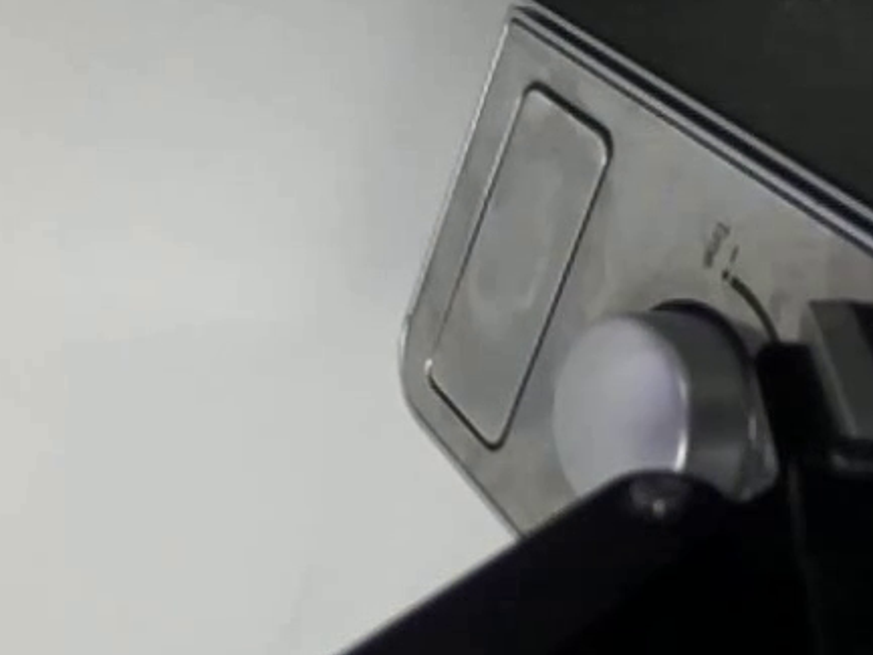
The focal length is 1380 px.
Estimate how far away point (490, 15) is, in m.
0.256
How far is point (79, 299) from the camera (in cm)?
23.6
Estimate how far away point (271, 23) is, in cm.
23.3
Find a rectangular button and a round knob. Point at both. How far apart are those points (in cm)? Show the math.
Rectangular button: pixel (555, 156), depth ≈ 23.2 cm
Round knob: pixel (654, 404), depth ≈ 19.2 cm
Gap in the image plane ≈ 4.0 cm
Depth gap = 23.2 - 19.2 = 4.0 cm
Distance = sqrt(gap in the image plane^2 + depth gap^2) = sqrt(4.0^2 + 4.0^2) = 5.7 cm
